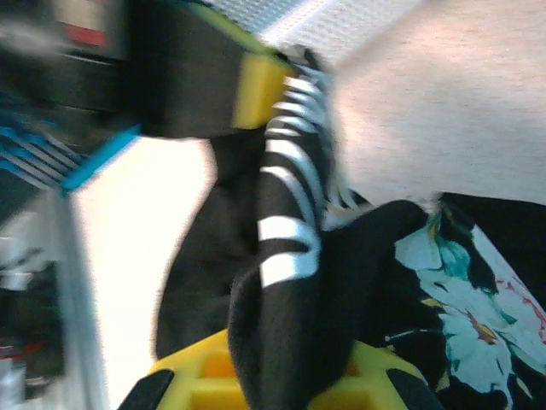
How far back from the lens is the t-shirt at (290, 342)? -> 7.0 centimeters.
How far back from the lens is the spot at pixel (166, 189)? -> 50.3 centimeters.
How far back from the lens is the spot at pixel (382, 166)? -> 36.0 centimeters.
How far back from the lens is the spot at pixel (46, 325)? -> 44.0 centimeters.
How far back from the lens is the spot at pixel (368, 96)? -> 41.9 centimeters.
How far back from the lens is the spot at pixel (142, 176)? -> 54.9 centimeters.
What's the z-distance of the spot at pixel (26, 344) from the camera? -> 42.9 centimeters.
